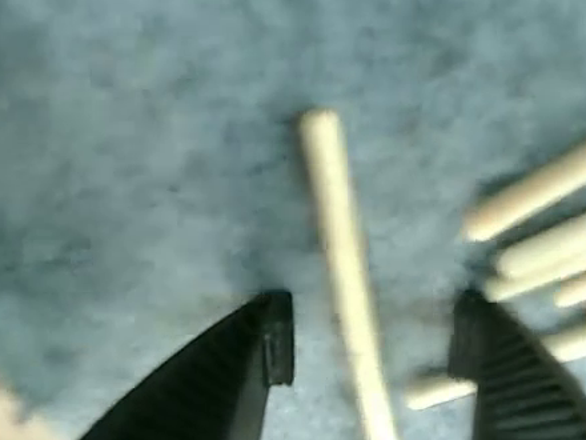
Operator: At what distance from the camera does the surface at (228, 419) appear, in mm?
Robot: Approximately 91 millimeters.
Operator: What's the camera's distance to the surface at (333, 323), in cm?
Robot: 11.9 centimeters, roughly.
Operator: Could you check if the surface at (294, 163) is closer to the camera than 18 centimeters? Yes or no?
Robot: Yes.
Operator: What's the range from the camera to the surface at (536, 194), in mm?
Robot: 98 millimeters or so.
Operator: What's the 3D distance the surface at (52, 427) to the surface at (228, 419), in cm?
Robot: approx 6.7 centimeters
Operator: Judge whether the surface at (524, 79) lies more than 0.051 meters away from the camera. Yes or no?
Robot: Yes.
